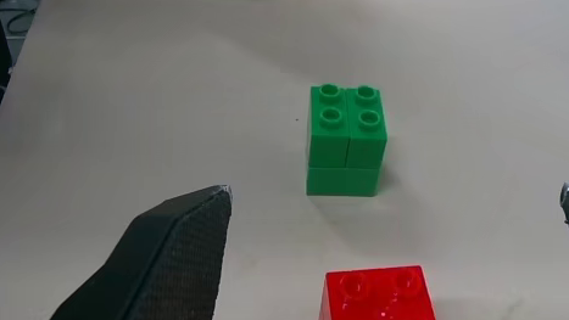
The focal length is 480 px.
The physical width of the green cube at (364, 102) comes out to 15mm.
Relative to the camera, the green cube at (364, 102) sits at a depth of 200mm.
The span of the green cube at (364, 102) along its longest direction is 35mm.
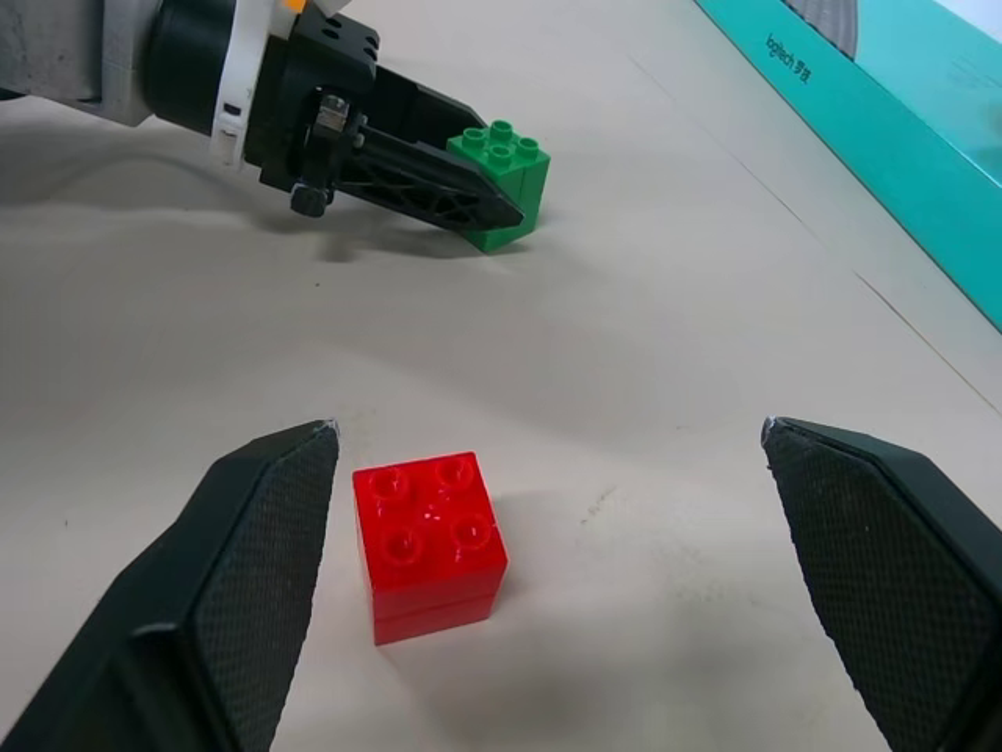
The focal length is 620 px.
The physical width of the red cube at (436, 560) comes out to 30mm.
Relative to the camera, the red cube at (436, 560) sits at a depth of 133mm.
